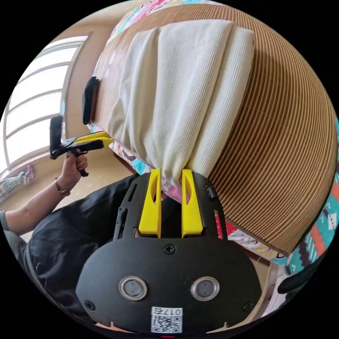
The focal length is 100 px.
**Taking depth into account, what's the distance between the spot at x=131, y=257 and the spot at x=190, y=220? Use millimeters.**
46 mm

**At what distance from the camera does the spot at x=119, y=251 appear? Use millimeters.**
41 mm

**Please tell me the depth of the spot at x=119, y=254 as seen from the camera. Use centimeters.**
4.0 cm

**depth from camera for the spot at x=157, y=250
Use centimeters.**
4.4 cm

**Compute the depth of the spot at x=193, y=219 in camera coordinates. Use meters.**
0.067 m

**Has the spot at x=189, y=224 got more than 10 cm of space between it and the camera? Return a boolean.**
False

